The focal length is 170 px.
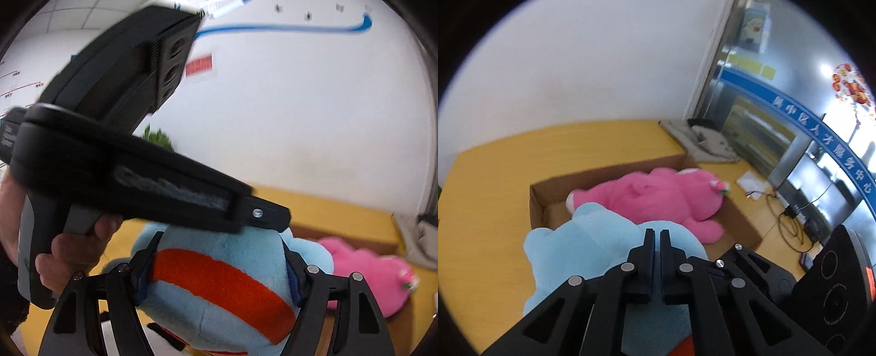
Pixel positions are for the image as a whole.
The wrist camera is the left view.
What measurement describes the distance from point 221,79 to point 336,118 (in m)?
0.644

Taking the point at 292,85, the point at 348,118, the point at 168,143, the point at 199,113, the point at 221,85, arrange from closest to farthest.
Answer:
the point at 348,118
the point at 292,85
the point at 221,85
the point at 199,113
the point at 168,143

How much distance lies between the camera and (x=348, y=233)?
435mm

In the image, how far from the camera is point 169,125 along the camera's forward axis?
115.1 cm

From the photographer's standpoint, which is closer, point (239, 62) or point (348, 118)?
point (348, 118)

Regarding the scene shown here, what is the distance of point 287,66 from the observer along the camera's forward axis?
594mm

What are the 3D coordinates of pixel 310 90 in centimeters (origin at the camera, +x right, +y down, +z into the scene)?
(43.3, -44.8, 58.2)

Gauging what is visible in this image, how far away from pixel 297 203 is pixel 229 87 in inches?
27.64

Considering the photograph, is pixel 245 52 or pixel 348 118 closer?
pixel 348 118

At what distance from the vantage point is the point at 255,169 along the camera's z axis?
88.6cm

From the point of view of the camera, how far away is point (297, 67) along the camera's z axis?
1.868ft

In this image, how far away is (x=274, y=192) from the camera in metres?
0.814

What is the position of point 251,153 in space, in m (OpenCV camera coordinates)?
(0.189, -0.184, 0.869)

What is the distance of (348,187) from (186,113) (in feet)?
3.462

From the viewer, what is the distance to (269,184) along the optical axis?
2.827 ft

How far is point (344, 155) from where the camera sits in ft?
1.932

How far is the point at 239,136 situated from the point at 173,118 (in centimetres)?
54.8
